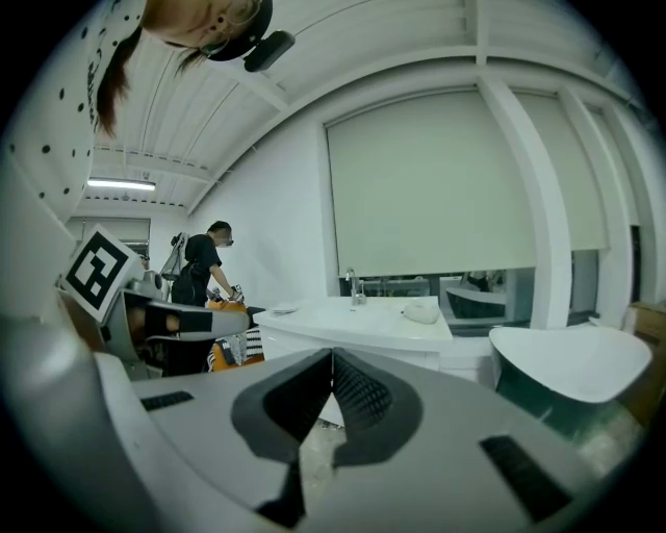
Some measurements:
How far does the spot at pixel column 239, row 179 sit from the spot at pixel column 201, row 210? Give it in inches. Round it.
69
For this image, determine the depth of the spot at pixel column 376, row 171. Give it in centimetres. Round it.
113
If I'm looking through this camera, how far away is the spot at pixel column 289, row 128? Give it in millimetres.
1337
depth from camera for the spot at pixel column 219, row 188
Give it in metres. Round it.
2.18
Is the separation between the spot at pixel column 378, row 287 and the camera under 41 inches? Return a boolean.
False
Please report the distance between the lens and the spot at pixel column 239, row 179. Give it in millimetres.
1813
